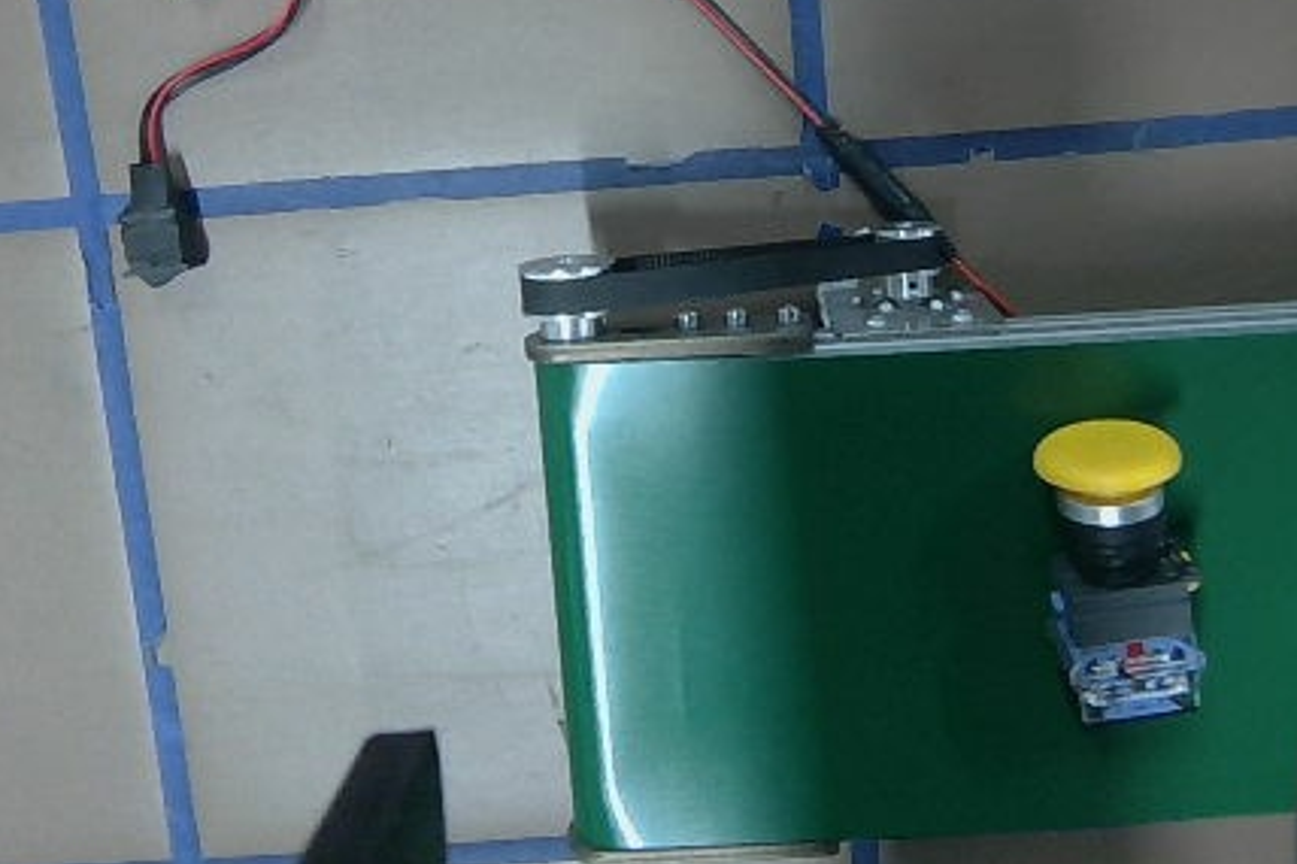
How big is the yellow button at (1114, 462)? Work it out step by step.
Physical span: about 3.9 cm
Opposite edges: (1034, 462), (1180, 462)
Apparent span = 1180 - 1034 = 146 px
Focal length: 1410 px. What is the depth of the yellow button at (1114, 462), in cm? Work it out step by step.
Depth = focal length * physical span / apparent span = 1410 * 3.9 / 146 = 37.7 cm
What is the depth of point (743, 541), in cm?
40.1
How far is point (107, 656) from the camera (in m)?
0.485
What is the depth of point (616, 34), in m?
0.449
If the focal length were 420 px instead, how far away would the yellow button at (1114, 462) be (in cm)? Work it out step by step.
Depth = focal length * physical span / apparent span = 420 * 3.9 / 146 = 11.2 cm
